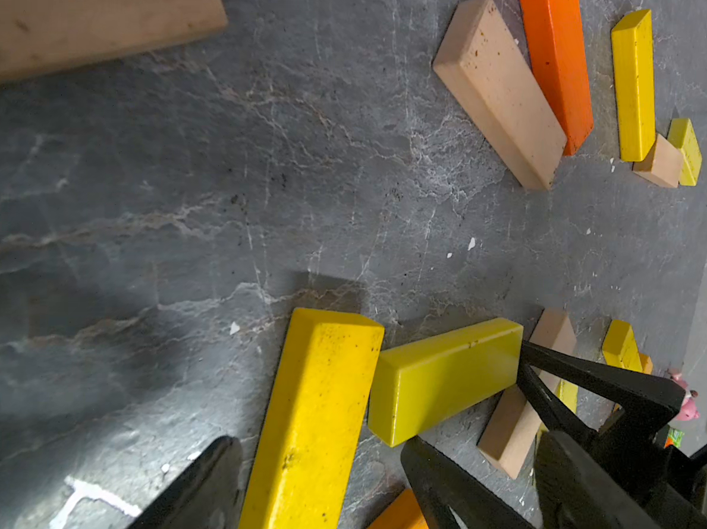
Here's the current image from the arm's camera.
> Tell me whether the jaws would still fall short of the tan block at (481, 67) once pushed 5 cm along their axis.
A. Yes
B. No
A. Yes
> how much further does the gripper need to advance to be level with the long yellow block at (631, 35)
A. 66.0 cm
B. 21.1 cm
C. 11.9 cm
D. 37.3 cm
B. 21.1 cm
> What's the left-right and up-down distance between where the gripper is pointing and the long yellow block at (631, 35)?
A. right: 15.0 cm and up: 8.2 cm
B. right: 15.0 cm and down: 8.2 cm
C. left: 15.0 cm and up: 8.2 cm
D. left: 15.0 cm and down: 8.2 cm
A. right: 15.0 cm and up: 8.2 cm
> Would lining up on the tan block at (481, 67) mean heading right?
A. No
B. Yes
B. Yes
